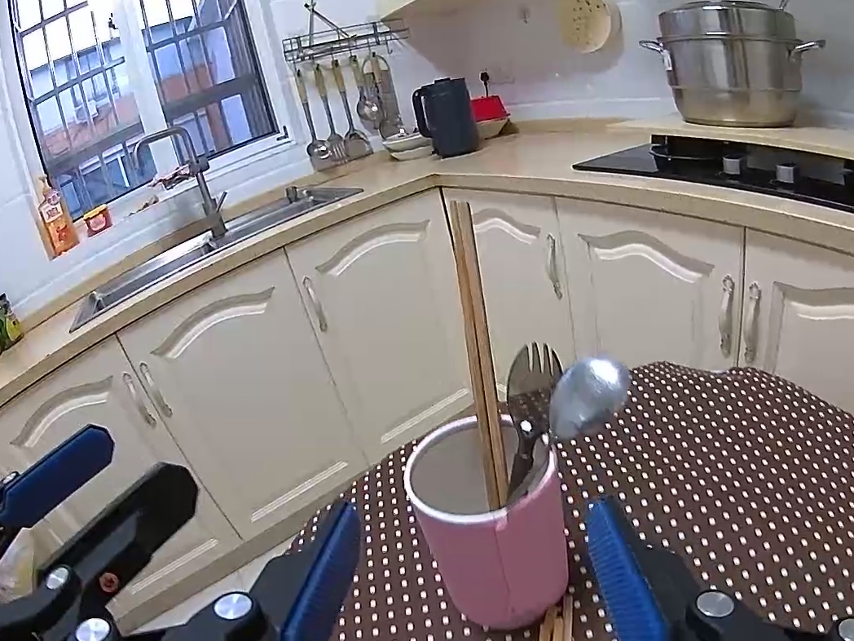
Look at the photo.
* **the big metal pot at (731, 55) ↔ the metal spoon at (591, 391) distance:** 81.8 centimeters
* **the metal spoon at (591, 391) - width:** 3.3 centimeters
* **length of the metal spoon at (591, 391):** 4.8 centimeters
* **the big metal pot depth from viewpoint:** 66.6 centimeters
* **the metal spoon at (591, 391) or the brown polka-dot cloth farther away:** The brown polka-dot cloth
